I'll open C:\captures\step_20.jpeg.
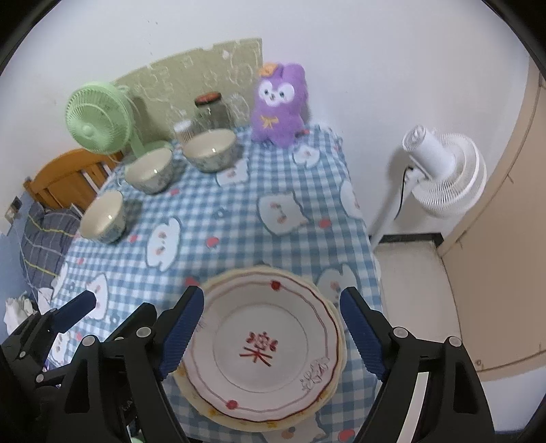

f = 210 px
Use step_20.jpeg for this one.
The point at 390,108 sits 19.2 in from the camera.
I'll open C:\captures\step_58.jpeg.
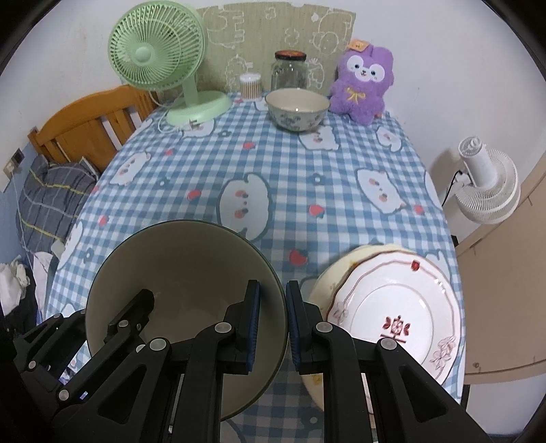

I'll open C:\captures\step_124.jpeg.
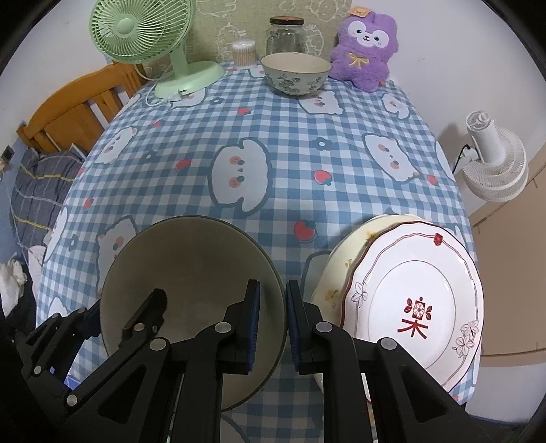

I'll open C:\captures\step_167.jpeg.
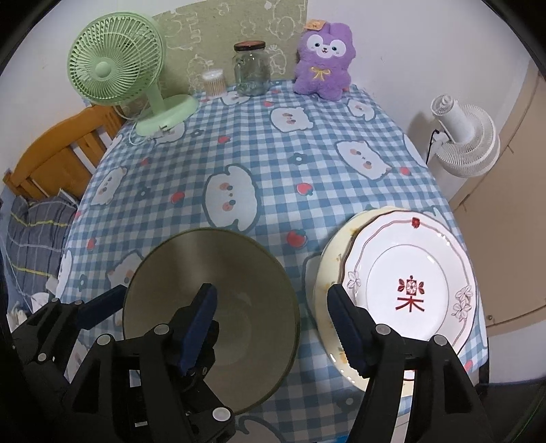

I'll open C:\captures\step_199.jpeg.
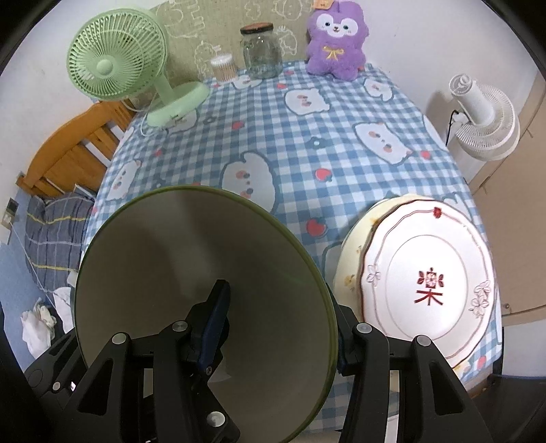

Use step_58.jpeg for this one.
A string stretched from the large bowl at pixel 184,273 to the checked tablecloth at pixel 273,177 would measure 8.8 in.
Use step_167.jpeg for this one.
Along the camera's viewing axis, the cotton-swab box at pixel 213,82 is 15.4 in out.
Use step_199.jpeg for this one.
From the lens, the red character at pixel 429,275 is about 6.9 in away.
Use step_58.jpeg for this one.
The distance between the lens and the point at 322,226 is 11.1 in.
